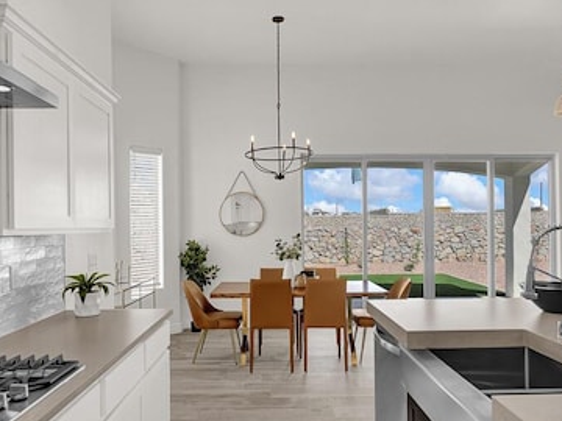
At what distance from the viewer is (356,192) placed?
22.3 feet

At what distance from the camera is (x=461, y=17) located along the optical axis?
17.2 feet

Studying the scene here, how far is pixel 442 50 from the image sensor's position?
6251mm

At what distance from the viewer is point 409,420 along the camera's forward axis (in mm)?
2229

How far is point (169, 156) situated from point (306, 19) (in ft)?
7.68

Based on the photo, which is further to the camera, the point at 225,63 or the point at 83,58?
the point at 225,63

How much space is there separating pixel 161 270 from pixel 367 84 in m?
3.48

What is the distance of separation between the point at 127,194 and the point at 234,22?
2185 mm

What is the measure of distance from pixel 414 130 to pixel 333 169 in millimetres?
1158

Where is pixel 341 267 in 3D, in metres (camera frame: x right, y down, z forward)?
(0.78, 0.74, 6.80)

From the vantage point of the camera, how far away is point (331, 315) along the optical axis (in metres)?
4.76

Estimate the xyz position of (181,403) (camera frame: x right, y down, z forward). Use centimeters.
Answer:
(-73, 142, 388)

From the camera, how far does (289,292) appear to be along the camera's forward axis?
4.70 meters

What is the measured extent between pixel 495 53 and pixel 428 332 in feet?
17.5

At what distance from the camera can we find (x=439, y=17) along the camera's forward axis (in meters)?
5.23

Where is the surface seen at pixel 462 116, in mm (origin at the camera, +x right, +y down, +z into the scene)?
(2351, -1216, 6824)

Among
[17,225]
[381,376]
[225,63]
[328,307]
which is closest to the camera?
[17,225]

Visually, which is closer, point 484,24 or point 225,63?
point 484,24

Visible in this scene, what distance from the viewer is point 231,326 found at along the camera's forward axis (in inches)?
194

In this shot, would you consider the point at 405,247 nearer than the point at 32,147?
No

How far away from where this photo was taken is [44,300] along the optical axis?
8.78 feet

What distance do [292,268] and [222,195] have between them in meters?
1.76

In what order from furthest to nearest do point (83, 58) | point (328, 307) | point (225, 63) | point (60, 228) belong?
point (225, 63) → point (328, 307) → point (83, 58) → point (60, 228)
